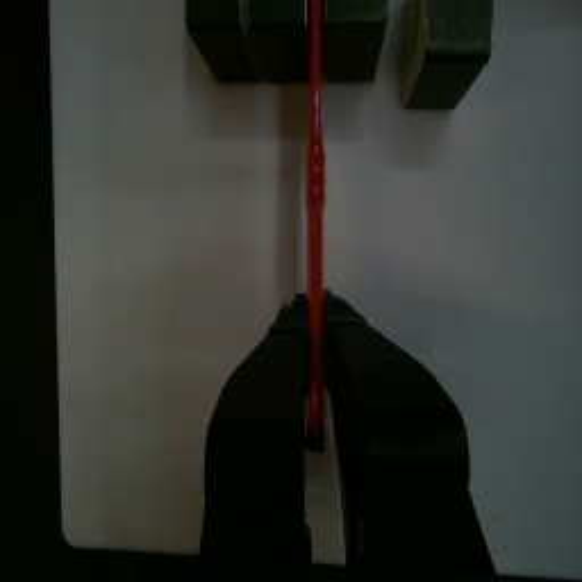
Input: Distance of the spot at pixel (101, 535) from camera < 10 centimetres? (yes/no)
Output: No.
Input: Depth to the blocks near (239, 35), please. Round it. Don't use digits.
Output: Thirteen centimetres.
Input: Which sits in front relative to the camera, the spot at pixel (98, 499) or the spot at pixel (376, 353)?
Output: The spot at pixel (376, 353).
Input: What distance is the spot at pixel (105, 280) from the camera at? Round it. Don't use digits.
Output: Seventeen centimetres.
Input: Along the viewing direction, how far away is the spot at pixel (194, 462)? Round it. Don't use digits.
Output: Seventeen centimetres.
